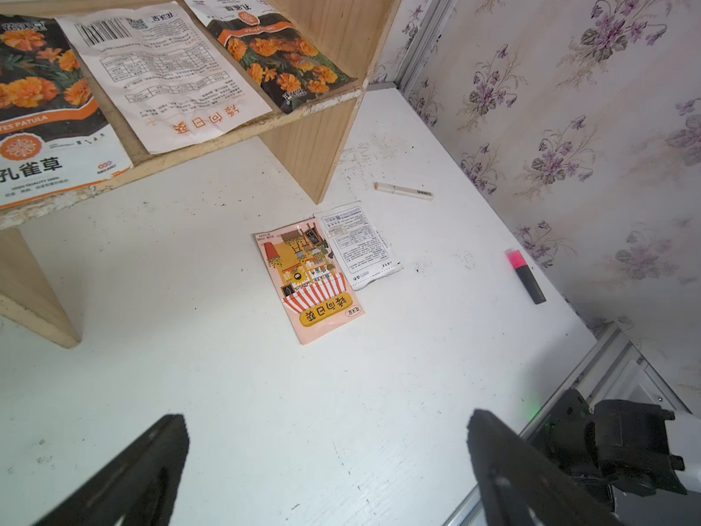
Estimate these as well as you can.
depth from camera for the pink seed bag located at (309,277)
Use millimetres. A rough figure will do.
It's about 454 mm away.

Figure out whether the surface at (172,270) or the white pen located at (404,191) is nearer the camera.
The surface at (172,270) is nearer the lens.

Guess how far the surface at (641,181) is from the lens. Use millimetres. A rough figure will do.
Around 570 mm.

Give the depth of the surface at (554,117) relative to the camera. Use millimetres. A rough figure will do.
Its depth is about 631 mm.

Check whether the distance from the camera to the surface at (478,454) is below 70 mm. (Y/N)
N

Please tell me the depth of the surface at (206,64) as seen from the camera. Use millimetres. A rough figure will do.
Looks like 270 mm.

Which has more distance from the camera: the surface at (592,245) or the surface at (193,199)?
The surface at (592,245) is further.

